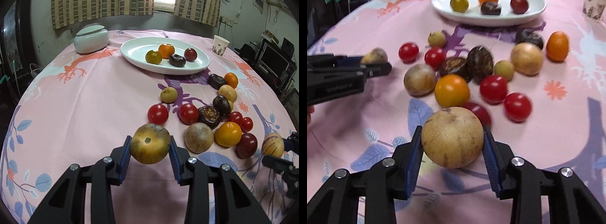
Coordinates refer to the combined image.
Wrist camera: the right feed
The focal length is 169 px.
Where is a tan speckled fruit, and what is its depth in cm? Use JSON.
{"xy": [452, 137], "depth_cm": 9.4}
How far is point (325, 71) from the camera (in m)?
0.12
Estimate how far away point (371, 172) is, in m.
0.07
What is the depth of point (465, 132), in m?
0.10
